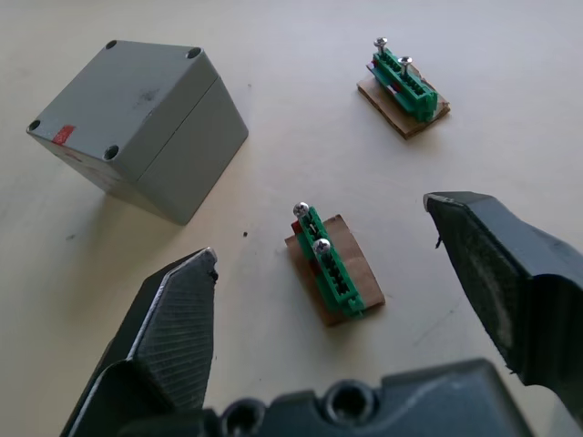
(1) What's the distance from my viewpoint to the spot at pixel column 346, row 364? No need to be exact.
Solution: 12 cm
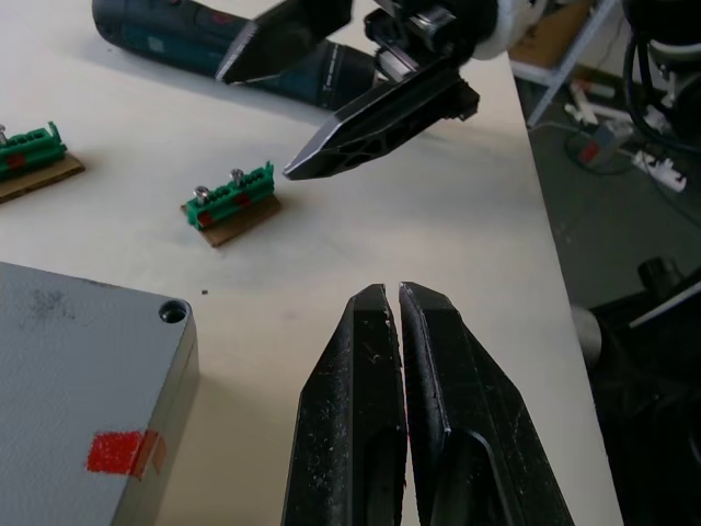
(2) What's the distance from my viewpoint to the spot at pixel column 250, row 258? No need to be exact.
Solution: 21 cm
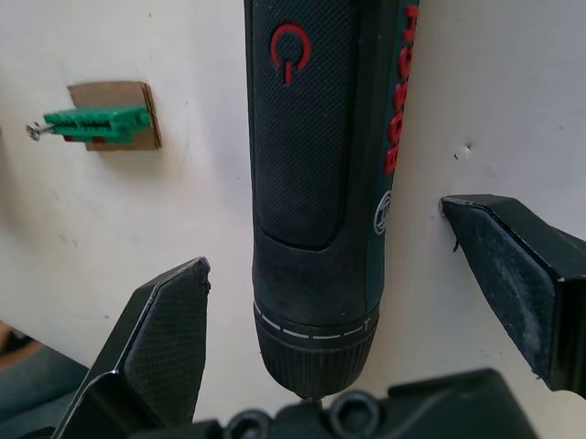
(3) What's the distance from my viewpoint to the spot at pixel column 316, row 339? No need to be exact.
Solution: 10 cm
